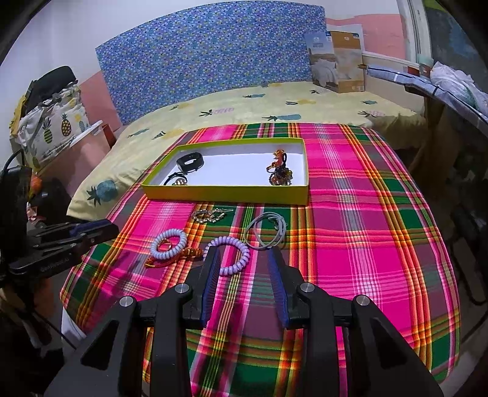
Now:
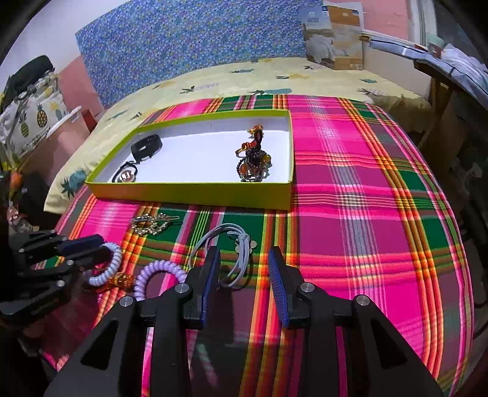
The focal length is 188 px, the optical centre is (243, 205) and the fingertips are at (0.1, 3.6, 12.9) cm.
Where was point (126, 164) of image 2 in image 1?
[174, 174]
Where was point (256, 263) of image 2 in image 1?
[288, 235]
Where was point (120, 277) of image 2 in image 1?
[189, 250]
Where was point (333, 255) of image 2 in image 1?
[336, 230]
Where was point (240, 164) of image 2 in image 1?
[271, 177]
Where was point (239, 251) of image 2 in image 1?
[278, 227]
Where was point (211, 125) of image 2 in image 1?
[243, 148]
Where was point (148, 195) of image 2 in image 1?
[203, 196]
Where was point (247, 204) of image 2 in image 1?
[279, 201]
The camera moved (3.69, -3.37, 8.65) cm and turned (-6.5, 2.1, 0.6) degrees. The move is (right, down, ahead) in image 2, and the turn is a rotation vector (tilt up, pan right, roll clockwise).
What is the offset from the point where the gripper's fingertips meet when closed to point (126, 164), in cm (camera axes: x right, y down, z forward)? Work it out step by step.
In image 1: (174, 174)
Lens distortion: too large to triangulate
Depth ≈ 25.6 cm
Right of the camera ≈ -18.8 cm
Down from the camera ≈ -6.6 cm
Offset = (right, down, depth) - fingertips = (-18.8, -6.6, 25.6) - (0.1, 3.6, 12.9) = (-18.9, -10.2, 12.7) cm
Between the fingers? no
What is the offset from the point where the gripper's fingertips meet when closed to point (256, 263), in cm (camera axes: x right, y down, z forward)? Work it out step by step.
In image 1: (288, 235)
Lens distortion: small
Without the rotation = (288, 235) rotated by (6.5, -2.1, -0.6) degrees = (280, 213)
Shift in y = 213 - 263 = -50 px
Pixels from centre = 213 - 205 = 8 px
Depth = (focal length × move down - pixels from centre × move ahead) / shift = (188 × (-3.37) - 8 × 8.65) / (-50) = (-633.56 - 69.2) / (-50) = -702.76 / (-50) = 14.1 cm
Right of the camera ≈ 1.0 cm
Down from the camera ≈ 4.5 cm
Offset = (right, down, depth) - fingertips = (1.0, 4.5, 14.1) - (0.1, 3.6, 12.9) = (0.9, 0.9, 1.2) cm
Between the fingers? maybe
